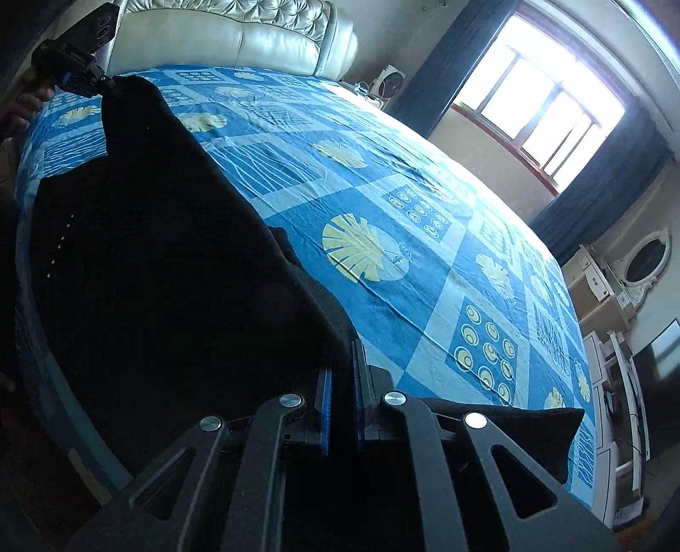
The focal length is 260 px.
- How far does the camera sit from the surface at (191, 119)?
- About 0.379 metres
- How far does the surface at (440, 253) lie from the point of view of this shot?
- About 0.435 metres
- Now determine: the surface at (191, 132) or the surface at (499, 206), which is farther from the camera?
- The surface at (499, 206)
